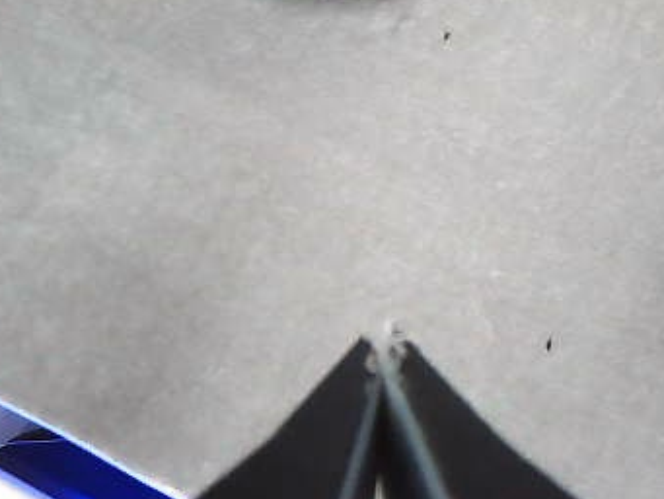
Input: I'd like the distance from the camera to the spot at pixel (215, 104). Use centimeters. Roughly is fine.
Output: Approximately 45 cm.
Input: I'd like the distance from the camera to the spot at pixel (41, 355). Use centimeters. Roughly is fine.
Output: Approximately 42 cm.
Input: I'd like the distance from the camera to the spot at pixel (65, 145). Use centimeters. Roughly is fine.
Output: Approximately 44 cm.
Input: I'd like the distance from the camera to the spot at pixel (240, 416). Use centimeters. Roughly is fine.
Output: Approximately 41 cm.
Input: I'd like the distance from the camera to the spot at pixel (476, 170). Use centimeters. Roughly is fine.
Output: Approximately 43 cm.
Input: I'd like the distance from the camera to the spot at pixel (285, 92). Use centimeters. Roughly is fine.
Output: Approximately 45 cm.
